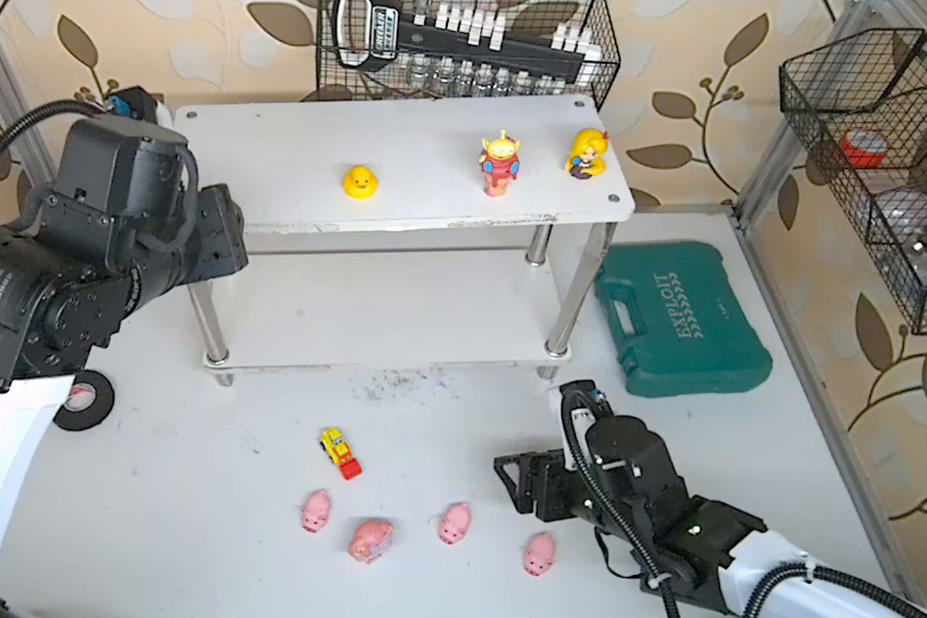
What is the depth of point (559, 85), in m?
0.871
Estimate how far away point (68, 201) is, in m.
0.407
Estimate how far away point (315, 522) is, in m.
0.868
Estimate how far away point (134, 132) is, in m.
0.400
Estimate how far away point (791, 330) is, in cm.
112.2
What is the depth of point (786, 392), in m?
1.001
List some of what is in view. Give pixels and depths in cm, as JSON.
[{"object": "alien figure toy", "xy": [500, 165], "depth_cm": 71.7}, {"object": "yellow rubber duck", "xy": [359, 183], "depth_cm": 73.9}, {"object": "yellow red toy car", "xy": [336, 443], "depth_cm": 93.0}, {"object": "large pink pig toy", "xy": [367, 541], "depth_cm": 82.4}, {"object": "yellow bear toy", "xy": [584, 158], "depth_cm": 76.0}, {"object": "green plastic tool case", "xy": [674, 319], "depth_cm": 101.1}]
